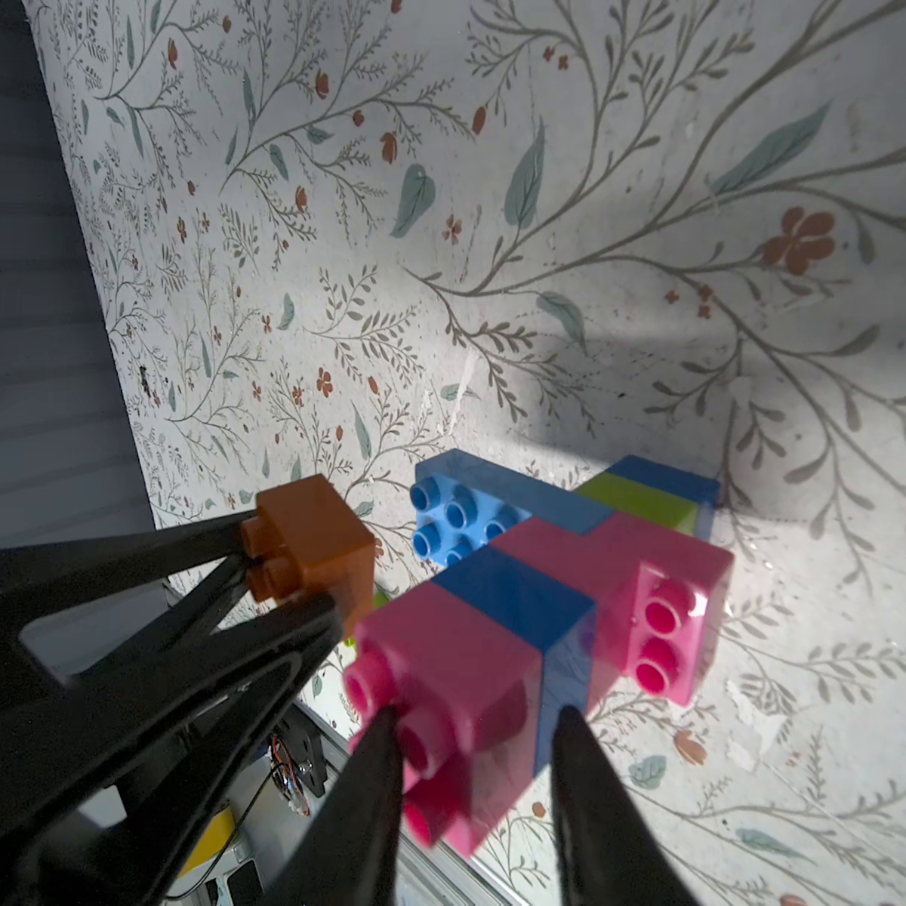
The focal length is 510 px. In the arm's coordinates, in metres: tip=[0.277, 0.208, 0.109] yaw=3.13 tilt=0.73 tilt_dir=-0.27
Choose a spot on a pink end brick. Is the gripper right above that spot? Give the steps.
Pink end brick: at (443, 665)
Spot straight below the gripper: (489, 733)
Offset right in the image: about -0.005 m
Offset up in the image: about 0.015 m
Image right, in the arm's axes = (cos(yaw), sin(yaw)) = (cos(3.13), sin(3.13)) = (-1.000, 0.012)
Image up, in the arm's axes = (-sin(yaw), cos(yaw)) = (-0.012, -1.000)
Move = offset right * image right + offset up * image up = -0.005 * (-1.000, 0.012) + 0.015 * (-0.012, -1.000) = (0.005, -0.015) m
Target = tip + move = (0.277, 0.208) + (0.005, -0.015) = (0.282, 0.193) m
Distance to move = sqrt(0.005^2 + (-0.015)^2) = 0.016 m
Lined up (within 0.02 m)? 0.016 < 0.02, so yes
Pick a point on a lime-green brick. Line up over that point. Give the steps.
Lime-green brick: at (624, 495)
Spot straight below the gripper: (489, 733)
Offset right in the image: about -0.012 m, ignoring height (the point only appears right of the landing spot because of the viewpoint)
Offset up in the image: about 0.018 m
Image right, in the arm's axes = (cos(yaw), sin(yaw)) = (cos(3.13), sin(3.13)) = (-1.000, 0.012)
Image up, in the arm's axes = (-sin(yaw), cos(yaw)) = (-0.012, -1.000)
Move = offset right * image right + offset up * image up = -0.012 * (-1.000, 0.012) + 0.018 * (-0.012, -1.000) = (0.012, -0.018) m
Target = tip + move = (0.277, 0.208) + (0.012, -0.018) = (0.289, 0.190) m
Distance to move = sqrt(0.012^2 + (-0.018)^2) = 0.022 m
Lined up before the move (within 0.02 m)? 0.022 >= 0.02, so no
